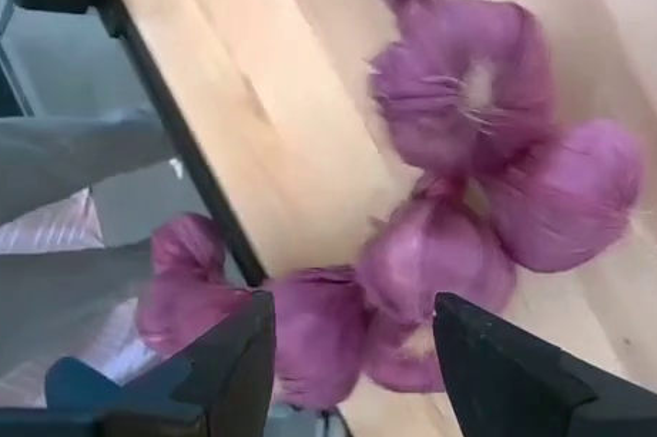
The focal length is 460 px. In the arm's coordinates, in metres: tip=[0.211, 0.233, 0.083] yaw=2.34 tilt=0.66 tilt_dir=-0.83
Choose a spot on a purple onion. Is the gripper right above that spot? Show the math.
Purple onion: at (436, 256)
Going straight down, the gripper lands at: (408, 276)
Offset right in the image ≈ 0.005 m
Offset up in the image ≈ 0.005 m
Image right, in the arm's axes = (cos(yaw), sin(yaw)) = (cos(2.34), sin(2.34)) = (-0.696, 0.718)
Image up, in the arm's axes = (-sin(yaw), cos(yaw)) = (-0.718, -0.696)
Move = offset right × image right + offset up × image up = 0.005 × (-0.696, 0.718) + 0.005 × (-0.718, -0.696) = (-0.007, 0.000) m
New position = tip + move = (0.211, 0.233) + (-0.007, 0.000) = (0.204, 0.233) m
Distance to move = √((-0.007)² + 0.000²) = 0.007 m
Lined up (within 0.02 m)? 0.007 < 0.02, so yes
